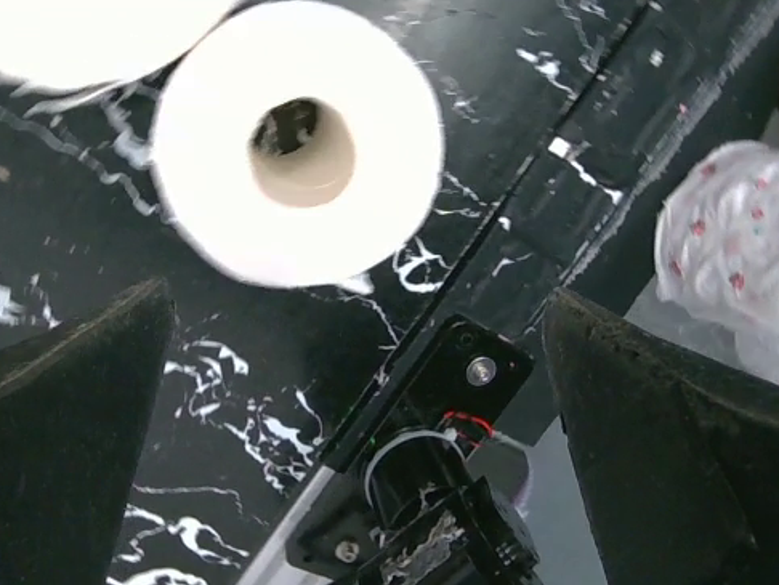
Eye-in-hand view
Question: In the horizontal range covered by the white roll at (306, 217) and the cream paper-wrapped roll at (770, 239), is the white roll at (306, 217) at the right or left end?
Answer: Left.

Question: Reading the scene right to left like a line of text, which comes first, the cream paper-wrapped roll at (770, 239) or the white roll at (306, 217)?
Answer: The cream paper-wrapped roll.

